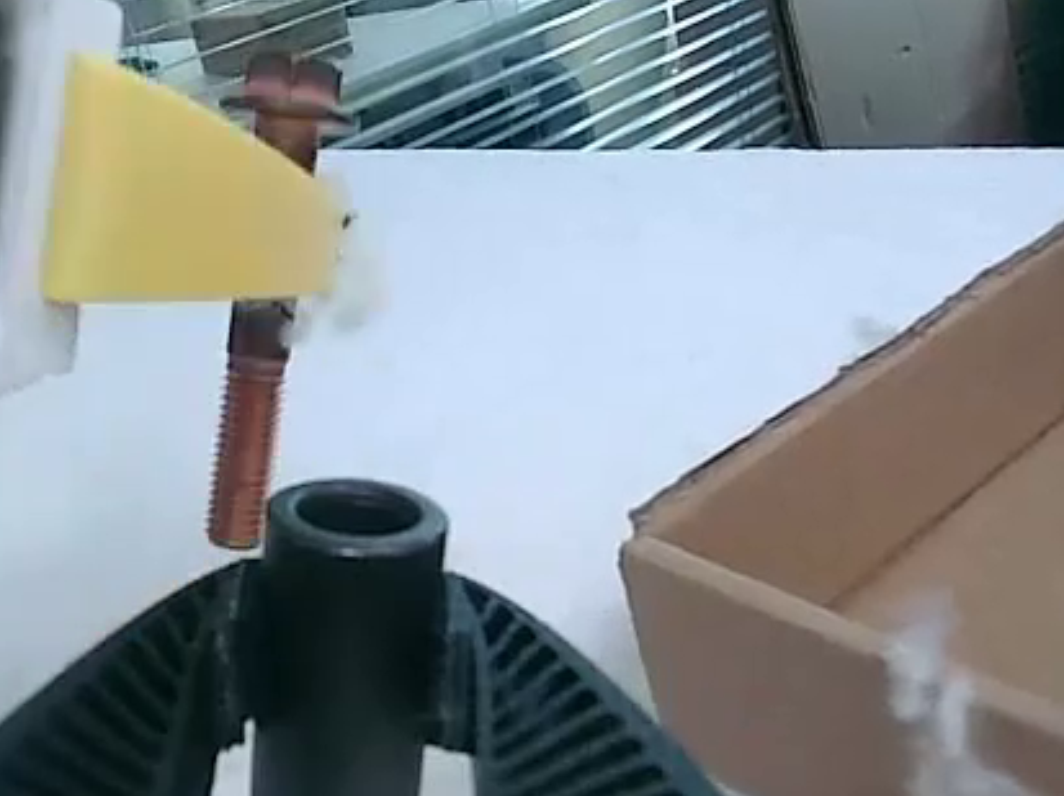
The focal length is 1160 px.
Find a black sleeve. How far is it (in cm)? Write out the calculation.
Position in the image: (341, 722)
Edges: (241, 663), (442, 675)
Span in the image = √((442 − 241)² + (675 − 663)²) = 201 px
Physical span ≈ 2.1 cm
Distance = focal length × physical span ÷ span in the image = 1160 × 2.1 ÷ 201 = 12.1 cm
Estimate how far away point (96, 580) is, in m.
0.28
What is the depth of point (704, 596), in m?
0.17
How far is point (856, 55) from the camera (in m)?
1.15
